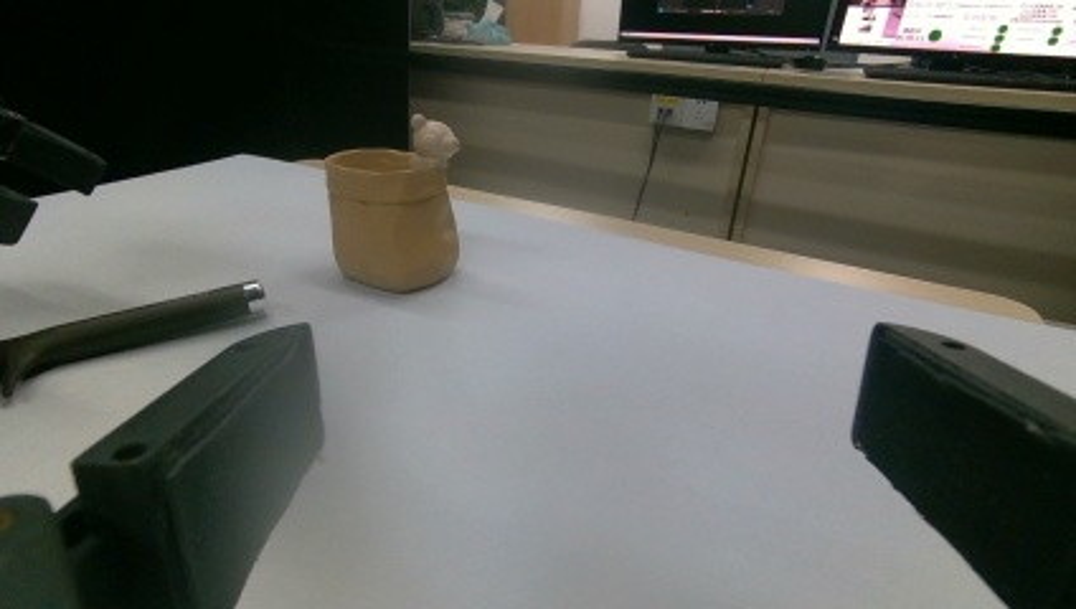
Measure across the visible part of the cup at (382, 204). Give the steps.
Real span ≈ 7.4 cm
Edges: (331, 204), (450, 204)
Span in pixels = 450 − 331 = 119 px
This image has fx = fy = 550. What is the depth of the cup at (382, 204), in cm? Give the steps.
Distance = focal length × real span / span in pixels = 550 × 7.4 / 119 = 34.2 cm
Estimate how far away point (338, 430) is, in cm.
23.9
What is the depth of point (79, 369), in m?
0.269
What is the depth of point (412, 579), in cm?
17.8
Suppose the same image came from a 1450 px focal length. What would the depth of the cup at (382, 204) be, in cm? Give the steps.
Distance = focal length × real span / span in pixels = 1450 × 7.4 / 119 = 90.2 cm
